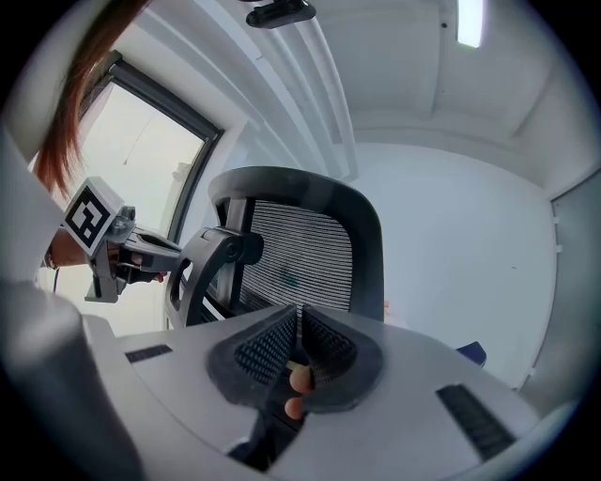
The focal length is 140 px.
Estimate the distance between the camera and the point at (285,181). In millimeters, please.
110 millimeters
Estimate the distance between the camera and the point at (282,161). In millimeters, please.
1167 millimeters
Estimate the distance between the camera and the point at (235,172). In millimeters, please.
130 millimeters
